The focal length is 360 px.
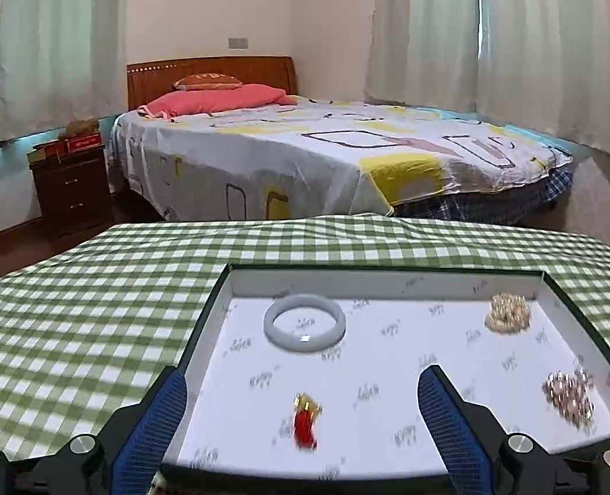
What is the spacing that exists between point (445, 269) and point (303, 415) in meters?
0.20

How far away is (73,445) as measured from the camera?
0.06 metres

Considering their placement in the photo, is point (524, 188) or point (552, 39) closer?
point (524, 188)

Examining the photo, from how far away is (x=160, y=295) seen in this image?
34.2 cm

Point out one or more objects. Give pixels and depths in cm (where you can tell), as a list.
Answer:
- red charm [305, 422]: 19.7 cm
- white tray [419, 369]
- pearl strand [508, 312]
- checkered tabletop [71, 311]: 31.3 cm
- pale bangle [305, 323]

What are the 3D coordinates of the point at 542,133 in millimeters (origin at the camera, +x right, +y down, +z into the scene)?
(1123, -567, 1371)

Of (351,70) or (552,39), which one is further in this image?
(351,70)

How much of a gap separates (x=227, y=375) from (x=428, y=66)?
2.01 metres

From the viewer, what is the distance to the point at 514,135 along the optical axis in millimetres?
1383

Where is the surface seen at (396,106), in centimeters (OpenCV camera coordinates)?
(55.5, -86.7, 202.1)

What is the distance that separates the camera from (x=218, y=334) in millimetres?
287

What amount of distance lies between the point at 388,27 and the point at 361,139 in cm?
158.2

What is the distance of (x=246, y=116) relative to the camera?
1.57 metres

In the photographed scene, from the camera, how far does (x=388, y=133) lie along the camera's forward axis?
948 millimetres

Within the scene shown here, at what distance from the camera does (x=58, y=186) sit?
5.346 feet

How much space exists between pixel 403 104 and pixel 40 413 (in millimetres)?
2192

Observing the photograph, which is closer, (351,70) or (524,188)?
(524,188)

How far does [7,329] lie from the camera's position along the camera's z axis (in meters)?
0.28
